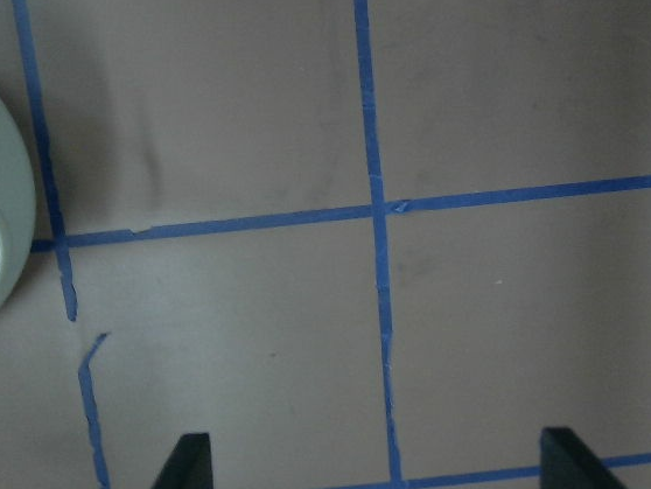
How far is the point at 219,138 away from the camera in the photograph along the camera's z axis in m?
0.405

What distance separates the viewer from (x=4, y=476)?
44.8 centimetres

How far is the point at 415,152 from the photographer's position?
408 mm

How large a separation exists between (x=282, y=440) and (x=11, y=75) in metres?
0.348

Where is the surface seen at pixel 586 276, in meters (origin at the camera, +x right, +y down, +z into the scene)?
(0.208, 0.025, 0.428)

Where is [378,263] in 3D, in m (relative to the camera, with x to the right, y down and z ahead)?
(0.041, 0.015, 0.421)

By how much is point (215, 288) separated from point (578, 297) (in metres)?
0.289

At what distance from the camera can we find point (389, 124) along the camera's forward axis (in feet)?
1.328

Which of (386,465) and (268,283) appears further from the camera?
(386,465)

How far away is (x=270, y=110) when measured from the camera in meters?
0.402

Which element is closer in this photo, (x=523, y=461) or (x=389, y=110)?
(x=389, y=110)

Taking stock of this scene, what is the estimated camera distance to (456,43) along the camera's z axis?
39.6 centimetres

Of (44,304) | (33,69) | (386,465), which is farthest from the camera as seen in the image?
(386,465)

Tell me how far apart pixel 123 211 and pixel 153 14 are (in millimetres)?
145

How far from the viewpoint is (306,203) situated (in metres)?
0.413

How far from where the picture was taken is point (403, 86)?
0.401 metres

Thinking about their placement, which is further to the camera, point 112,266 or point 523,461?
point 523,461

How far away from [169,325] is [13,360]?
0.128 meters

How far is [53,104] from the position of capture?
39.8cm

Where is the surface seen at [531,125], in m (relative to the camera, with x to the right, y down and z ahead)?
(0.155, -0.090, 0.407)

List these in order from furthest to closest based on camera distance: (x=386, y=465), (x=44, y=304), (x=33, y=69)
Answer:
(x=386, y=465), (x=44, y=304), (x=33, y=69)

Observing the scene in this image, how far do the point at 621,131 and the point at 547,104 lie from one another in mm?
62

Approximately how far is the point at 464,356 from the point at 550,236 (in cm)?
11.7
